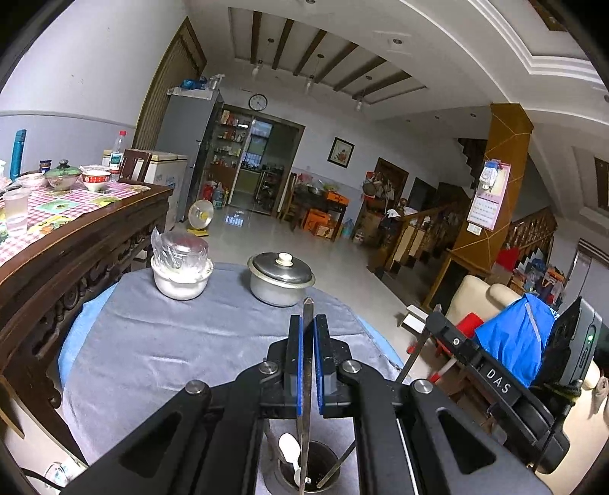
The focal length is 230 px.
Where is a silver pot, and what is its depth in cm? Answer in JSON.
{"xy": [280, 279], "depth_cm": 66.5}
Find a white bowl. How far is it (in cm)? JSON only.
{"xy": [180, 291], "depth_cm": 54.1}
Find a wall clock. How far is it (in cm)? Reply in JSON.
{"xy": [259, 102], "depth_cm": 377.4}
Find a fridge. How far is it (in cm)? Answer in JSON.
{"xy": [193, 114], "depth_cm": 221.4}
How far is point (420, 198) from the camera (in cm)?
538.2
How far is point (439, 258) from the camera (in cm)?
319.5
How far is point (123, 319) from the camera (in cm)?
40.6
